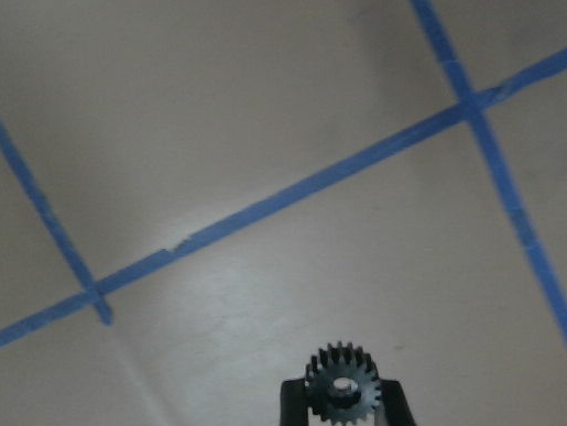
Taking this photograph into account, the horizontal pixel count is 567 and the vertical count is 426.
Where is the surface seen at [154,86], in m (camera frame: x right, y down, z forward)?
(-0.072, -0.071, 0.291)

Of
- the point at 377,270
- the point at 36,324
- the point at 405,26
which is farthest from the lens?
the point at 36,324

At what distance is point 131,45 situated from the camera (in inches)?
11.35

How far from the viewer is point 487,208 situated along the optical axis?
0.931ft

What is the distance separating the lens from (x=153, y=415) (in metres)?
0.328

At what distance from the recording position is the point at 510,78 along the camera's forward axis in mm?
271

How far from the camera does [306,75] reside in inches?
11.08

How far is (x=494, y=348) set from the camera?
29.7 centimetres

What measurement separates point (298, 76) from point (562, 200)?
0.528 ft

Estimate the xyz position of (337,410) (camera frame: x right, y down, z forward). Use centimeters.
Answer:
(1.6, 5.8, 14.9)

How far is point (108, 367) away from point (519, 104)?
289 millimetres

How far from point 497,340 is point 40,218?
281mm

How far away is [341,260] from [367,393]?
0.151 metres

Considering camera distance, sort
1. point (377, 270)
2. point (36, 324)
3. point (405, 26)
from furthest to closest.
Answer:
point (36, 324) → point (377, 270) → point (405, 26)

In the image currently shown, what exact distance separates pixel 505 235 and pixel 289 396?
192 mm

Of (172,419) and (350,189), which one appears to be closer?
(350,189)

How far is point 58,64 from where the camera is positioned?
0.966ft

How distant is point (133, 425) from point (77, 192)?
0.504 feet

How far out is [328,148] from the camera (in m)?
0.287

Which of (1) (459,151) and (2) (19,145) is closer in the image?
(1) (459,151)

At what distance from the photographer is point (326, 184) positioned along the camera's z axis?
29.1 cm

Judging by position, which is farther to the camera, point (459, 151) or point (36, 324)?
point (36, 324)

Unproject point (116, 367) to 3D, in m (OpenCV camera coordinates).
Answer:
(-0.105, 0.097, 0.325)
